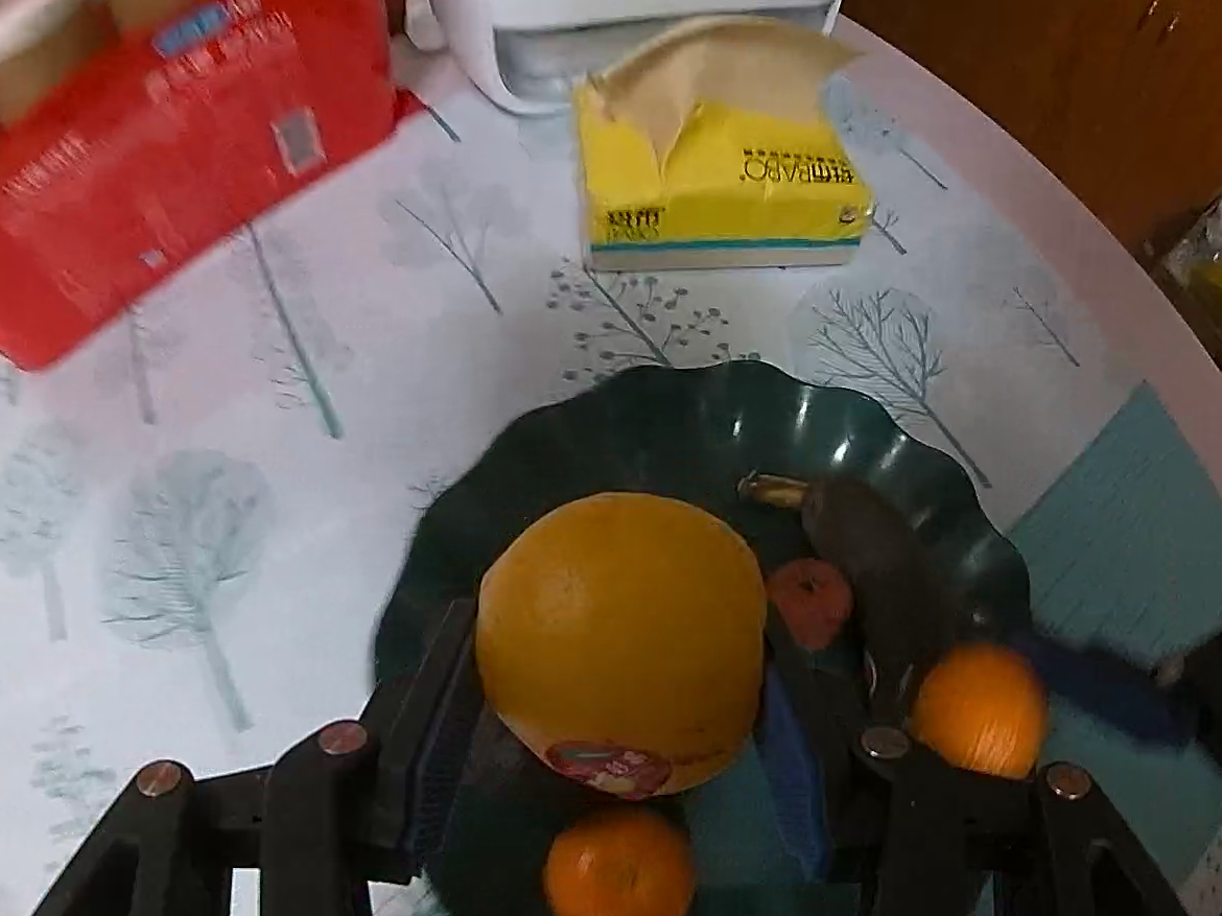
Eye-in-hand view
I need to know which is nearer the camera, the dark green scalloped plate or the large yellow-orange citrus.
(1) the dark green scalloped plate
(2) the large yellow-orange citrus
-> (2)
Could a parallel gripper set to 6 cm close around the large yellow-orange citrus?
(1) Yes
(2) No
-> (1)
